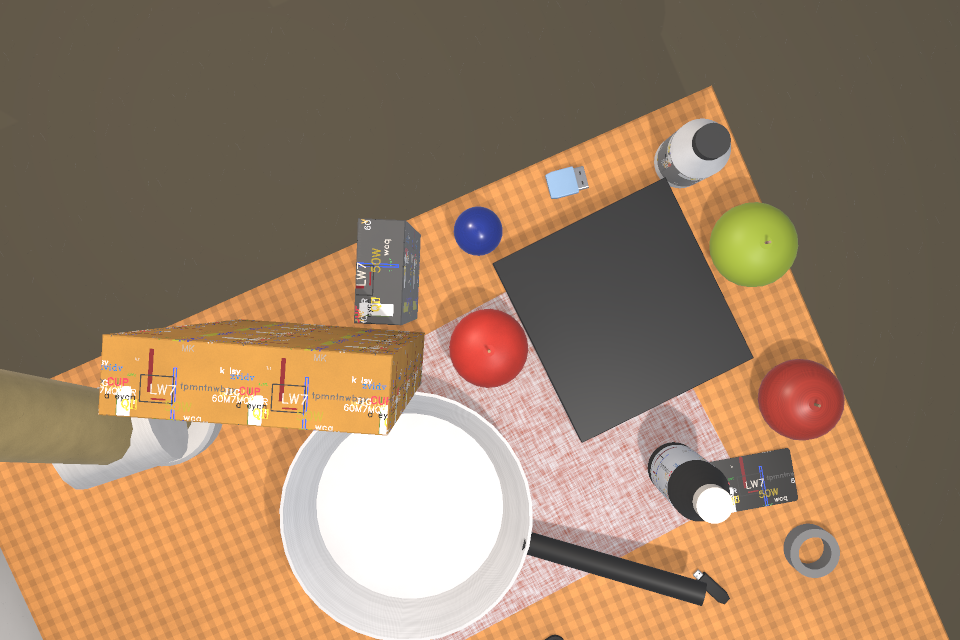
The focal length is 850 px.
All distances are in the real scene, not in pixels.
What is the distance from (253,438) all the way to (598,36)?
1237 millimetres

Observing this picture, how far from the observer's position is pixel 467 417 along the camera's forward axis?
813mm

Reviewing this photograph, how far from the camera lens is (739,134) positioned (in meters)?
1.757

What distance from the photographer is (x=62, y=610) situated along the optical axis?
0.855 m

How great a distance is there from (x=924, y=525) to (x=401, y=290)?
61.40 inches

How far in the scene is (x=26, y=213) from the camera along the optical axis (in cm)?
176.4

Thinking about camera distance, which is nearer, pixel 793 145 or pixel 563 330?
pixel 563 330

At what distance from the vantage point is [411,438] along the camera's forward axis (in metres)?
0.843

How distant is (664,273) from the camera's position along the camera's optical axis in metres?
0.816

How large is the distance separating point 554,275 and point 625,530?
0.266m

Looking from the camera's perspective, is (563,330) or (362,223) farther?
(563,330)

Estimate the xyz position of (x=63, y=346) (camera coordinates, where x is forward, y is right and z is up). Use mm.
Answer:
(1773, -870, -55)

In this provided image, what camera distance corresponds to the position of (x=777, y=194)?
1761mm

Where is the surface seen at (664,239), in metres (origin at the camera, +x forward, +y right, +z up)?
(0.815, 0.177, 0.077)

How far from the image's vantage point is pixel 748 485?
847mm

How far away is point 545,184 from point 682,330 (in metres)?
0.196

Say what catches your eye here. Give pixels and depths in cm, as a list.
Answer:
- box [386, 272]: 67.2 cm
- plug [566, 182]: 83.1 cm

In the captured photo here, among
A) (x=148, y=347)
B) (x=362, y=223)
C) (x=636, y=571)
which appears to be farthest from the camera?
(x=636, y=571)
